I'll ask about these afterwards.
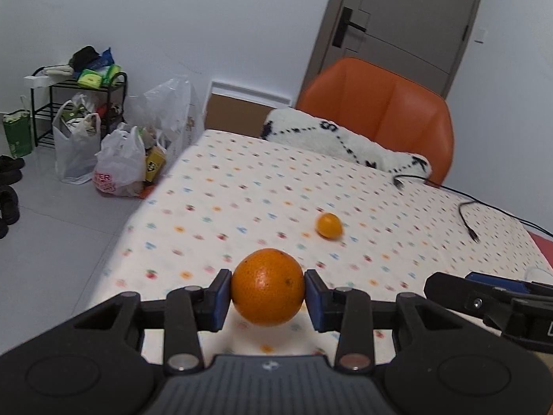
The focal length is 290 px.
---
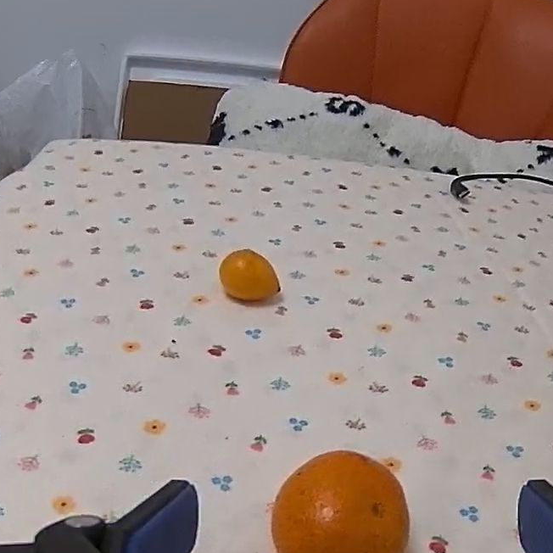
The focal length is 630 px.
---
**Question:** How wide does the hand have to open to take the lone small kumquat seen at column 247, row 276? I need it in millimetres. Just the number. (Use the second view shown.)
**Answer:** 28

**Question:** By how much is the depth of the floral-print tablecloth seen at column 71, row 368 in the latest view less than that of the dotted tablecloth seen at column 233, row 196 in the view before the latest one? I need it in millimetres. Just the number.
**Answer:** 64

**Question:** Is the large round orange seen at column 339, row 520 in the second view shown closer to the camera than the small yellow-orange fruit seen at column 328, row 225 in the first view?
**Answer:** Yes

